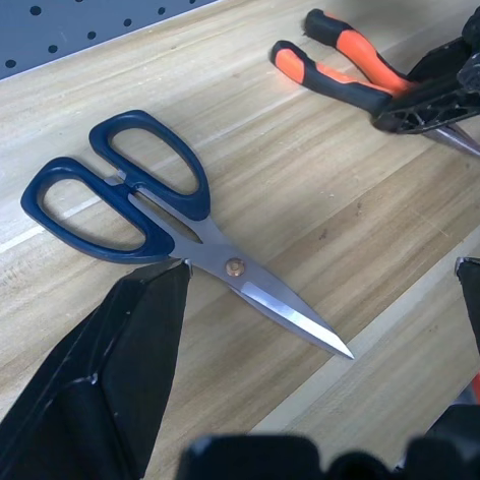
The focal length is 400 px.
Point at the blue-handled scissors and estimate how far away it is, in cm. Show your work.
Position in the image: (215, 255)
Opposite edges: (108, 179), (352, 357)
Apparent size = √((352 - 108)² + (357 - 179)²) = 302 px
Actual size ≈ 15.3 cm
Depth = focal length · actual size / apparent size = 400 · 15.3 / 302 = 20.3 cm
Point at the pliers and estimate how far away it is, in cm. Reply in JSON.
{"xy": [323, 27], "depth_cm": 27.4}
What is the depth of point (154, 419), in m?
0.08
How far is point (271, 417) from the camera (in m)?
0.18
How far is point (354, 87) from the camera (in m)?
0.25
